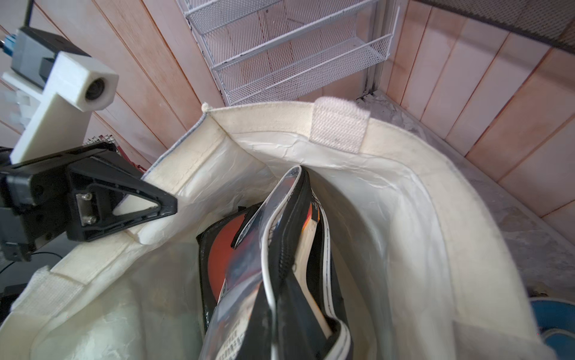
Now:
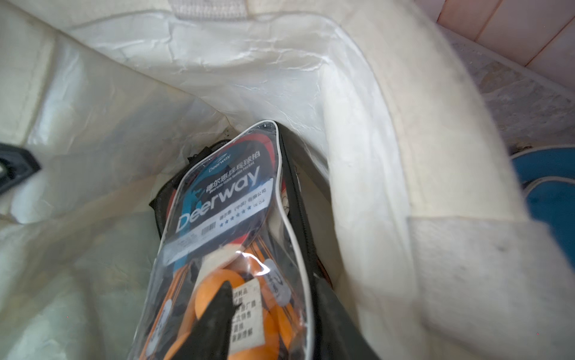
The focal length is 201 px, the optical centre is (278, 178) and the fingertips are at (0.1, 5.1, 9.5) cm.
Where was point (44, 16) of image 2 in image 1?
[227, 127]
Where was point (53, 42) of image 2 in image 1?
[222, 139]
